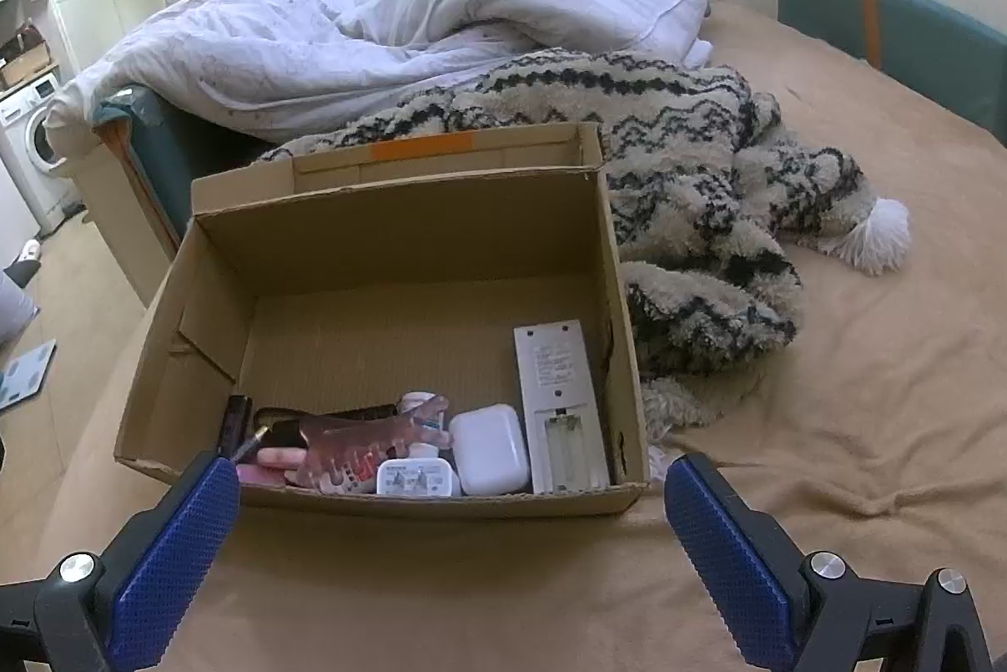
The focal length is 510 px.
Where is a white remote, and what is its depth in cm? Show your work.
Pixel: (561, 401)
Edges: (523, 413), (596, 402)
Span in the image = √((596 − 523)² + (413 − 402)²) = 74 px
Physical span ≈ 4.4 cm
Depth = focal length × physical span / span in the image = 510 × 4.4 / 74 = 30.3 cm
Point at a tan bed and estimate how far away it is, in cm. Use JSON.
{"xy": [878, 443], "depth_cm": 24.2}
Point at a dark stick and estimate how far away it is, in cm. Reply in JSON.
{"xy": [235, 414], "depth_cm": 34.6}
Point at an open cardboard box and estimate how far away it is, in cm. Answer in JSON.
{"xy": [377, 251], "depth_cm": 36.0}
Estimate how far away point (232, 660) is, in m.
0.224
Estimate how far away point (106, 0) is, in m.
2.402
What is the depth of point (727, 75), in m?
0.492
